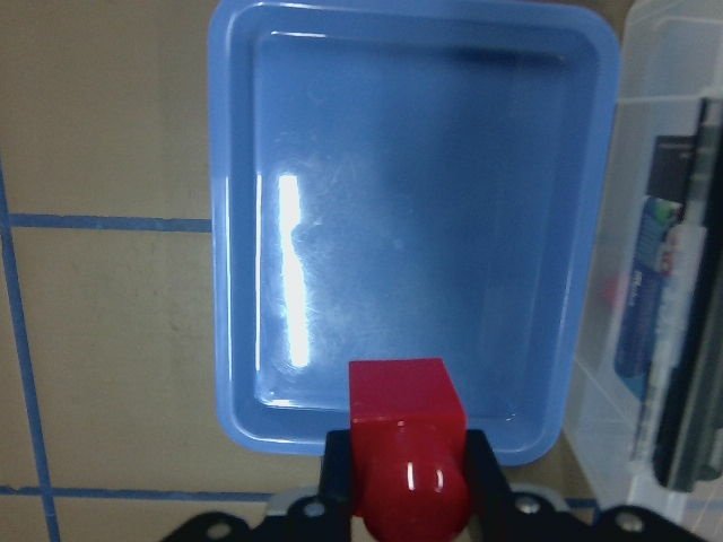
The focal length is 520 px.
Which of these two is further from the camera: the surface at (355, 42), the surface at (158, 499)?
The surface at (158, 499) is further away.

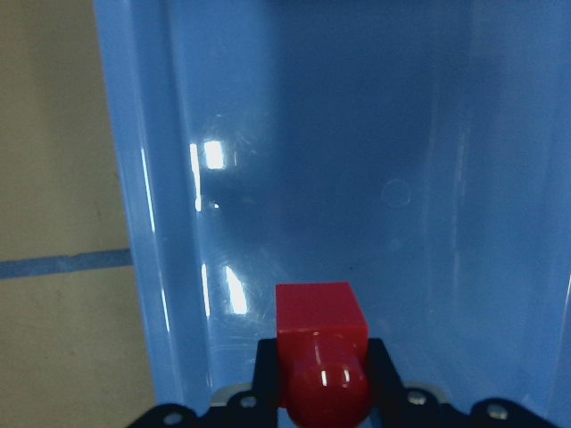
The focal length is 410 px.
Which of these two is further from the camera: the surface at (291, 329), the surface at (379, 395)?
The surface at (291, 329) is further away.

